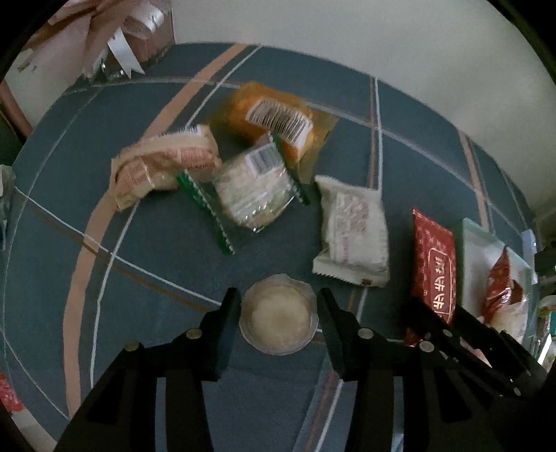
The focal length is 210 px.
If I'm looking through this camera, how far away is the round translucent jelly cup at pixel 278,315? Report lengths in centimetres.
10.9 cm, roughly.

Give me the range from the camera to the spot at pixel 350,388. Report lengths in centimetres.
Estimated at 12.7 cm.

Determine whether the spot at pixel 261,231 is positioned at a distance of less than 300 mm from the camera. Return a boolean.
true

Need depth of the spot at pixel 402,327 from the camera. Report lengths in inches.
I'd say 5.8 in.

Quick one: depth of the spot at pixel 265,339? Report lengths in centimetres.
10.7 cm from the camera.

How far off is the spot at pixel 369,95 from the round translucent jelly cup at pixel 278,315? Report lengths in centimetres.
That's roughly 32.1 cm.

